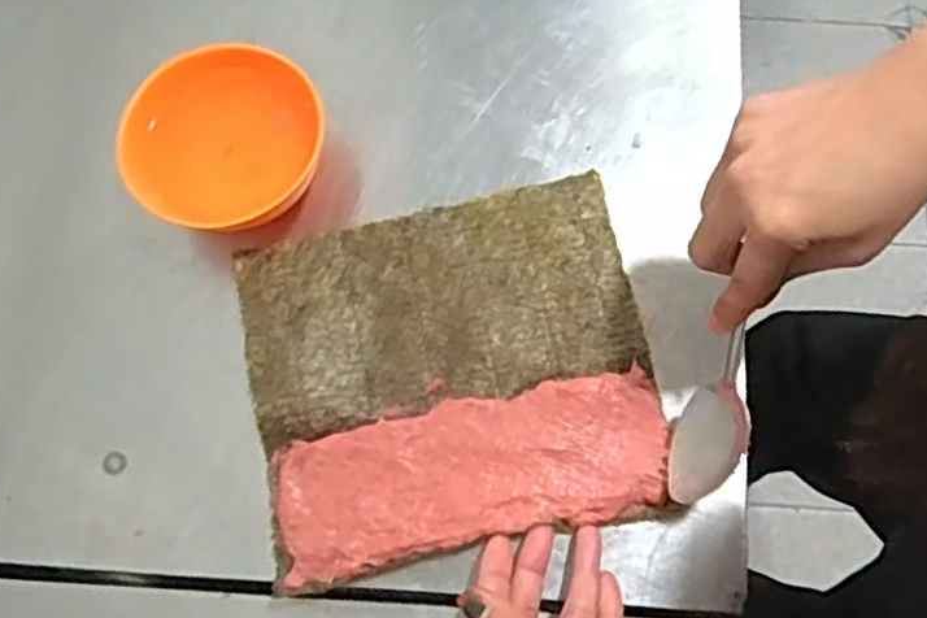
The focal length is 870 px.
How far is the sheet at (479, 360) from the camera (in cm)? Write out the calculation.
Edge pixels: (256, 428), (646, 340)
True size ≈ 20.5 cm
Apparent size = sqrt((646 - 256)^2 + (428 - 340)^2) = 400 px
Distance = focal length * true size / apparent size = 870 * 20.5 / 400 = 44.6 cm
